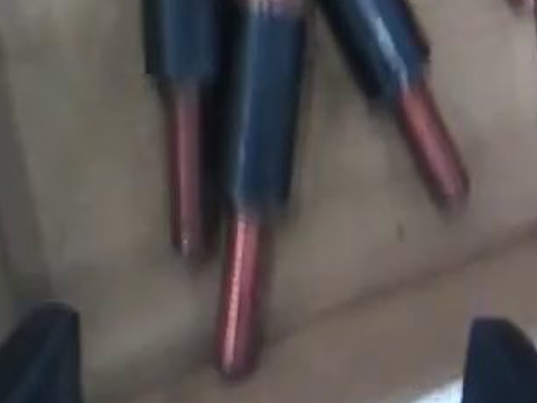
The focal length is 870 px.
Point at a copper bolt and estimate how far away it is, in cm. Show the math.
Pixel: (236, 351)
Opposite edges: (234, 379), (245, 216)
Apparent size = √((245 − 234)² + (379 − 216)²) = 163 px
Real size ≈ 3.2 cm
Depth = focal length × real size ÷ apparent size = 870 × 3.2 ÷ 163 = 17.1 cm
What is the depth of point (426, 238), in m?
0.189
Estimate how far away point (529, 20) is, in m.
0.191
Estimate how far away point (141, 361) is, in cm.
17.3
